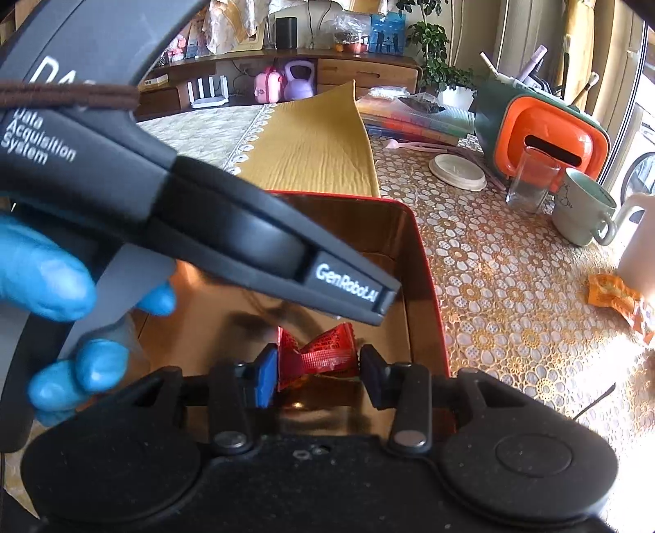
### How much distance separates the camera from the red wrapper at (324, 353)? Don't use digits.
Thirteen centimetres.

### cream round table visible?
No.

